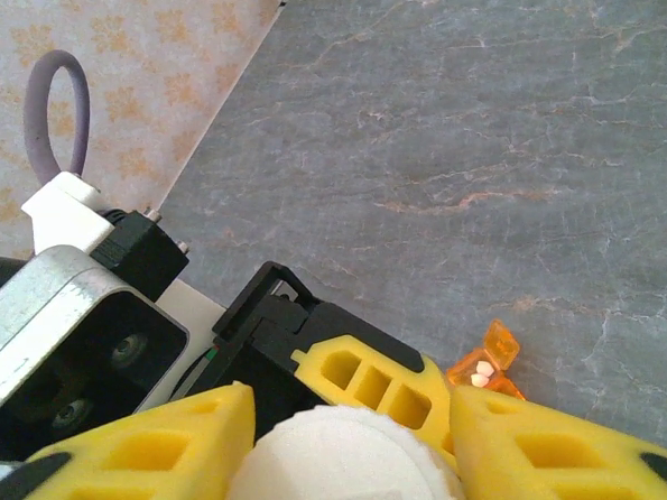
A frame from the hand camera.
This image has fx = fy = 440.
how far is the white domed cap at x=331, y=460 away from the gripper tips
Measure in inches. 0.8 in
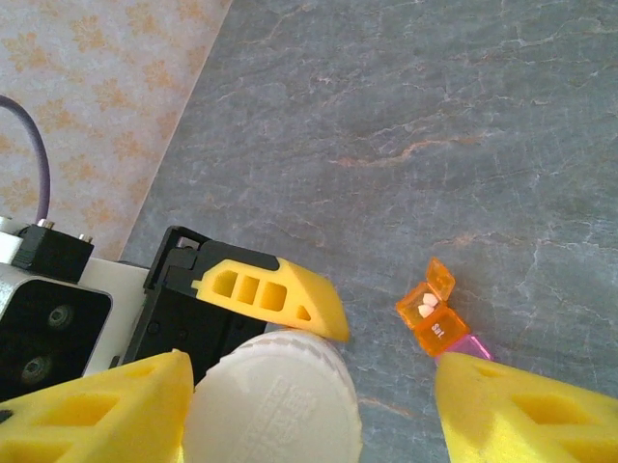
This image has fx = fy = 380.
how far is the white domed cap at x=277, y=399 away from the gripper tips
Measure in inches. 0.5 in
